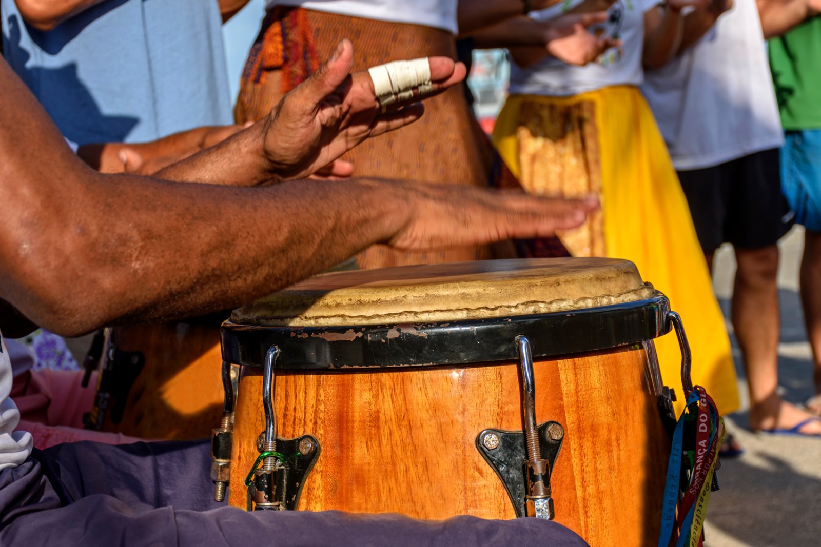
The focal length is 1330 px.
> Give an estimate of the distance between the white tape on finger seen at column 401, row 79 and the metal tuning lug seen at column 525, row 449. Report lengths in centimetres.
36.4 cm
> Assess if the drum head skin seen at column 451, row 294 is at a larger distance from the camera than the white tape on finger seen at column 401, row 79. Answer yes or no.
no
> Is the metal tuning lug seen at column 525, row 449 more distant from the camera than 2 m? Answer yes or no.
no
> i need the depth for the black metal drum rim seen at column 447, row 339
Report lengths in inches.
36.0 in
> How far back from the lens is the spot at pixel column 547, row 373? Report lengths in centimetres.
93.1 cm
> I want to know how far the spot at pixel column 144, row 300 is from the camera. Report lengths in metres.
0.842 m
